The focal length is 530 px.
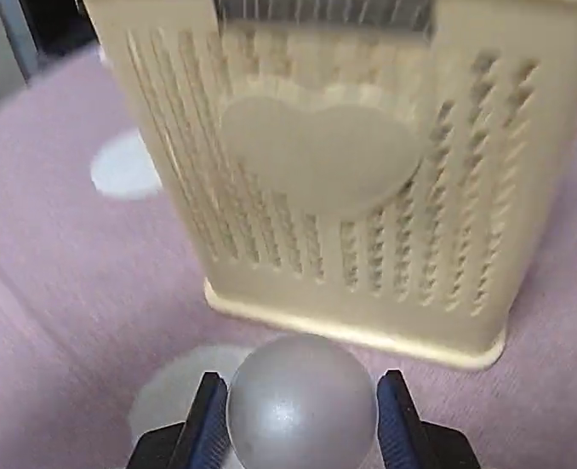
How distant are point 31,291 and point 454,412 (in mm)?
217

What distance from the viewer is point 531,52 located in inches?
3.83

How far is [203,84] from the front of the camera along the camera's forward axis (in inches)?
5.52

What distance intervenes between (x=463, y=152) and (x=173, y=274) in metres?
0.17

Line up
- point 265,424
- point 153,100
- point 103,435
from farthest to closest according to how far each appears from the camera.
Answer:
point 103,435 → point 153,100 → point 265,424

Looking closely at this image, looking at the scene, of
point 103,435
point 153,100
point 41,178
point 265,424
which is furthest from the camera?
point 41,178

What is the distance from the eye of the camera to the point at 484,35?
3.89 inches

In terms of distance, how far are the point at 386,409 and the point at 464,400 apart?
90 mm

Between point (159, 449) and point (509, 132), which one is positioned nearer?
point (159, 449)

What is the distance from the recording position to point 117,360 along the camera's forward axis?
0.721ft

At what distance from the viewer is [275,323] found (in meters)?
0.22

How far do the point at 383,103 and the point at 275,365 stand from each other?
67 mm

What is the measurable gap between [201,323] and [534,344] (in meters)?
0.14

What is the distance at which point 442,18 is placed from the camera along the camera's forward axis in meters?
0.10

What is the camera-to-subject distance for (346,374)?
0.389 feet

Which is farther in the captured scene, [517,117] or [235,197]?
[235,197]

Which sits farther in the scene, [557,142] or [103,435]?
[103,435]

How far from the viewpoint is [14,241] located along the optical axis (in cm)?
28.6

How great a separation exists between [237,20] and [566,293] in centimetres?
18.3

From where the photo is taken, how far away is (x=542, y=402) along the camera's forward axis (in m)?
0.18

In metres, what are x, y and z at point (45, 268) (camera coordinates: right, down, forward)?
(-0.133, 0.018, 0.266)

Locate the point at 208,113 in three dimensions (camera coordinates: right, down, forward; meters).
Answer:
(-0.023, -0.035, 0.148)

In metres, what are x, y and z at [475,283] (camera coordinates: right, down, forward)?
(0.060, 0.016, 0.161)
